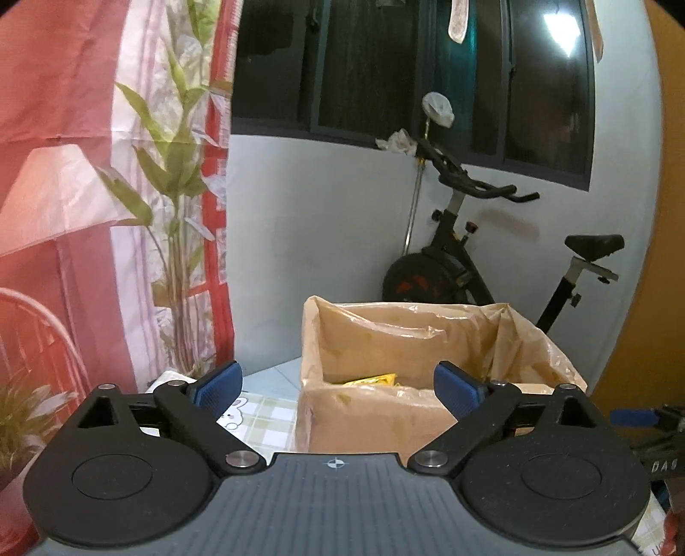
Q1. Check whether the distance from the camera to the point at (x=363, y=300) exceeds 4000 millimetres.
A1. no

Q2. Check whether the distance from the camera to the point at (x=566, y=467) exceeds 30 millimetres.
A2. yes

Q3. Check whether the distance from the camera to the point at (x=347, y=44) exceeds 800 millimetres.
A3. yes

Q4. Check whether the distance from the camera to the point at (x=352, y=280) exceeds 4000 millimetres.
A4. no

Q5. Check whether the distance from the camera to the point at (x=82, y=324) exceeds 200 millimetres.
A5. yes

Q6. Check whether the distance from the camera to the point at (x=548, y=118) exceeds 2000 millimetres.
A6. no

